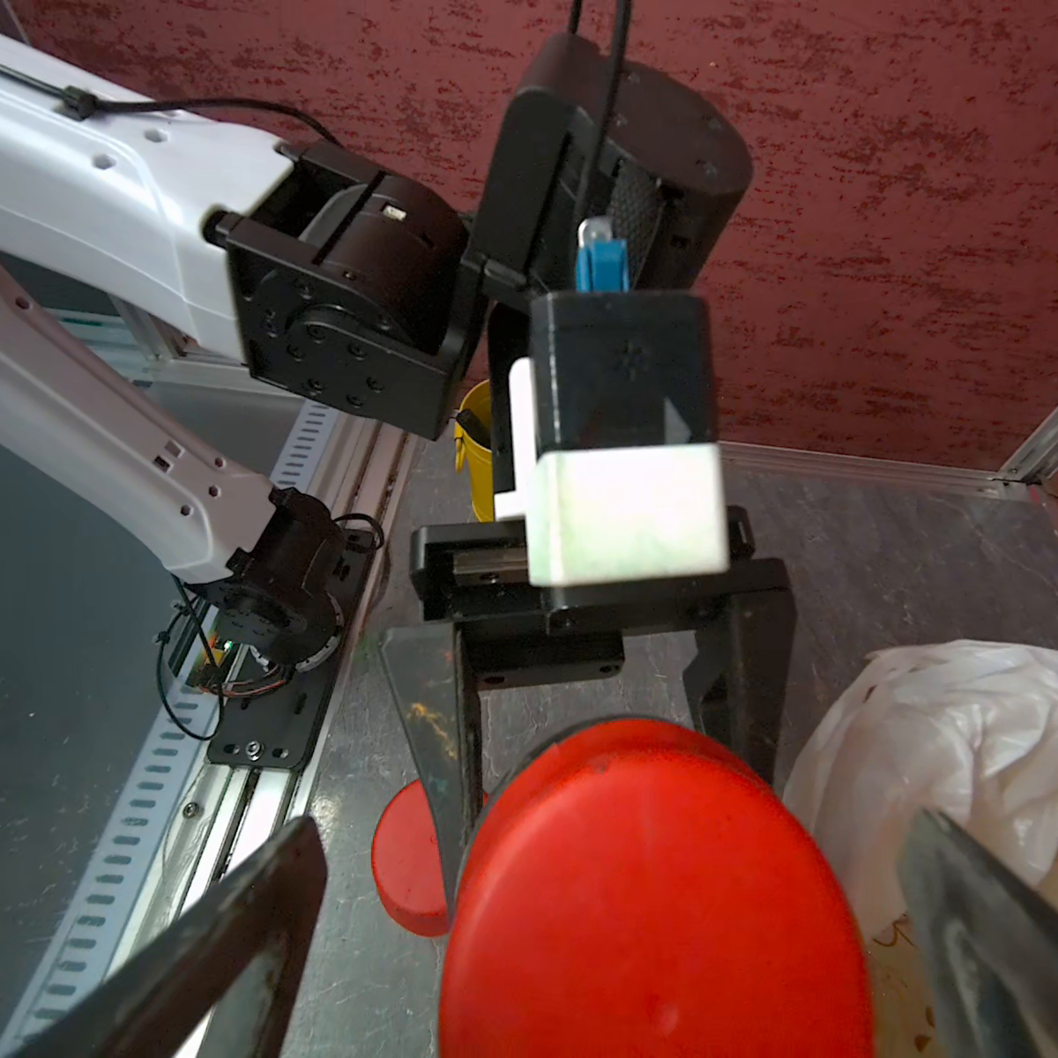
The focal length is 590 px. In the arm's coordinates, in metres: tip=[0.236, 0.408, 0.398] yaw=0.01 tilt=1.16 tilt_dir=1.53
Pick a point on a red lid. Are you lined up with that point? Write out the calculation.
Red lid: pixel (655, 927)
Spot straight below the gripper: (610, 856)
Gap right in the image: about 0.006 m
Gap up in the image: about -0.010 m
Image right, in the arm's axes = (cos(yaw), sin(yaw)) = (cos(0.01), sin(0.01)) = (1.000, 0.010)
Image up, in the arm's axes = (-sin(yaw), cos(yaw)) = (-0.010, 1.000)
Move = gap right * image right + gap up * image up = 0.006 * (1.000, 0.010) + (-0.010) * (-0.010, 1.000) = (0.006, -0.010) m
New position = tip + move = (0.236, 0.408) + (0.006, -0.010) = (0.242, 0.398) m
Distance to move = sqrt(0.006^2 + (-0.010)^2) = 0.012 m
Lined up (within 0.02 m)? 0.012 < 0.02, so yes
